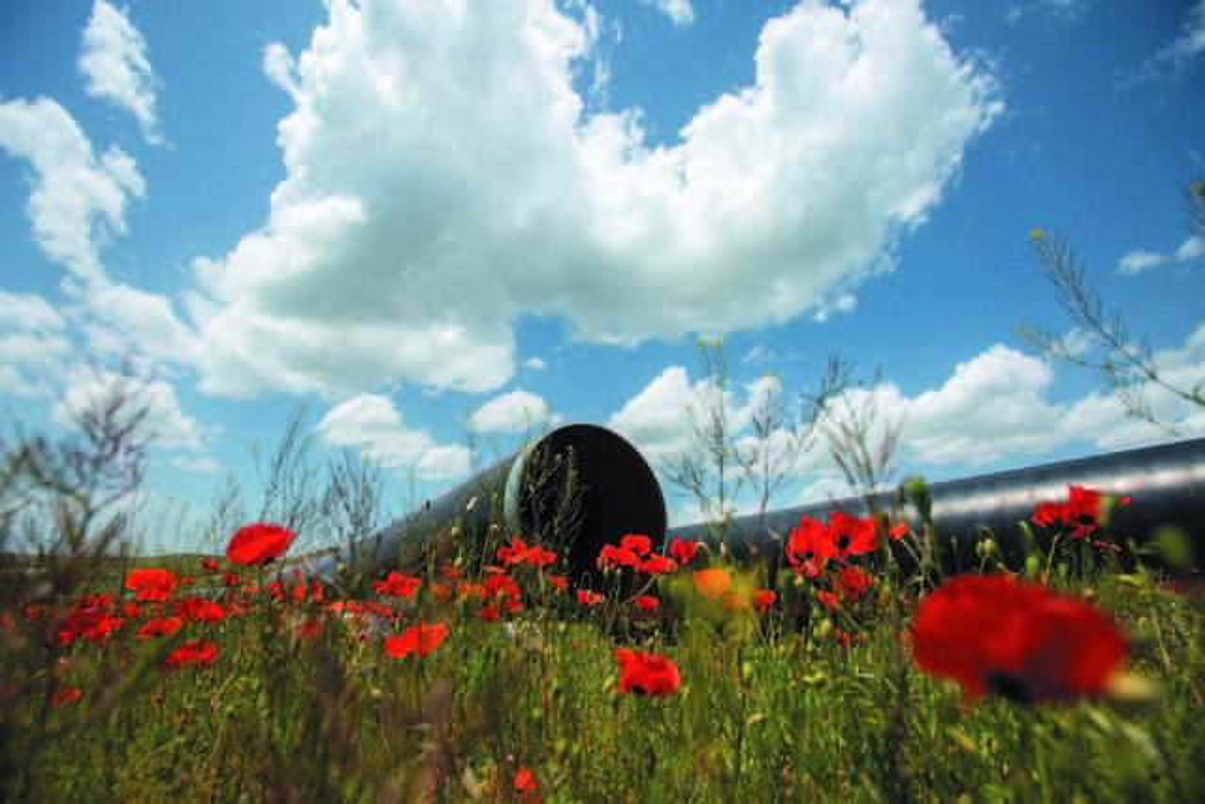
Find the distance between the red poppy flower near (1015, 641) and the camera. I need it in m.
The depth is 0.223 metres.
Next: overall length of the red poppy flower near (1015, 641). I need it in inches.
Somewhere around 2.8 inches.
